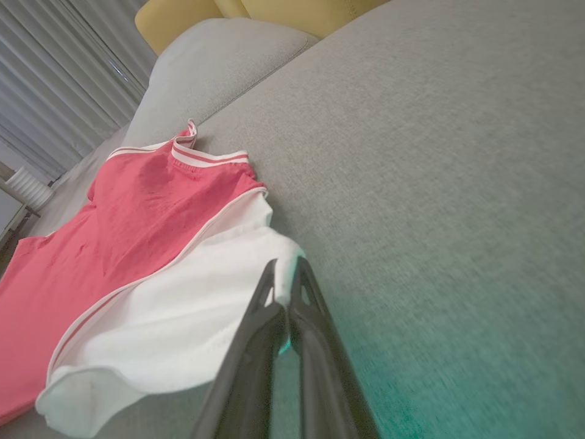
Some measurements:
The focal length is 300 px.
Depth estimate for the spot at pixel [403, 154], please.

~176 mm

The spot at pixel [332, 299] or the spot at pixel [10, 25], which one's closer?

The spot at pixel [332, 299]

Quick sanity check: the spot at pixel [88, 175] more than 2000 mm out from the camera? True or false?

True

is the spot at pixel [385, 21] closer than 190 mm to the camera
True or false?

False

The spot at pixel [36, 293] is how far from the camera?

~266 mm

